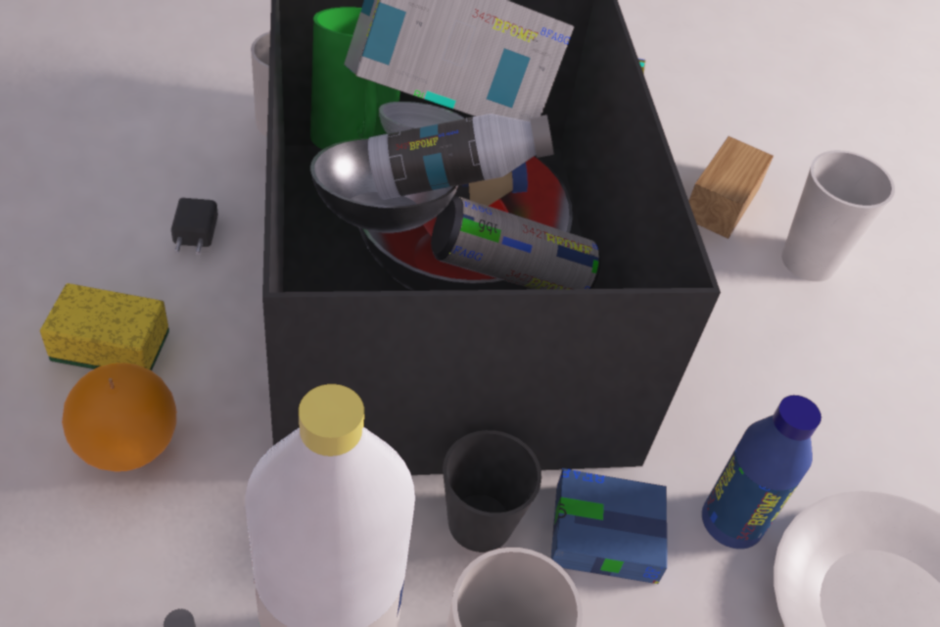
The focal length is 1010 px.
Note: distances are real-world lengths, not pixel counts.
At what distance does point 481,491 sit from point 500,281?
0.578ft

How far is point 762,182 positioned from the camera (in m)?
1.094

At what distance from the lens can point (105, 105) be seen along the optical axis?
1.059 meters

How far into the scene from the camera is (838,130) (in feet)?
3.833

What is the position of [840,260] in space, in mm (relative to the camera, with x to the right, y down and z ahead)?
(359, -52, 980)

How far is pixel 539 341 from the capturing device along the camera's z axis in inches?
27.32

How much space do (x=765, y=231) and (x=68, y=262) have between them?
68.2 cm

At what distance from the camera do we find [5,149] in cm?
100.1

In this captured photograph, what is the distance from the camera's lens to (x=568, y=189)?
3.439 ft

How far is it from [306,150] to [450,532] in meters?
0.454

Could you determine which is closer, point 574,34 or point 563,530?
point 563,530

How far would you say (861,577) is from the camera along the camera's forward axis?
0.792m

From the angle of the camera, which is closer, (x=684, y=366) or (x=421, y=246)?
(x=684, y=366)

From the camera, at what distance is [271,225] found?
68.5 centimetres

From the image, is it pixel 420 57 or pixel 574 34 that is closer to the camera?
pixel 420 57

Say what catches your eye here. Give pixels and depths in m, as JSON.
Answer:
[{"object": "bottle", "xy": [454, 153], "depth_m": 0.754}]

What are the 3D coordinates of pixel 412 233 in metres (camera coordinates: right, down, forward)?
(-0.055, -0.077, 0.973)

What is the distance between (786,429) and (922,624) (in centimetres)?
21.5
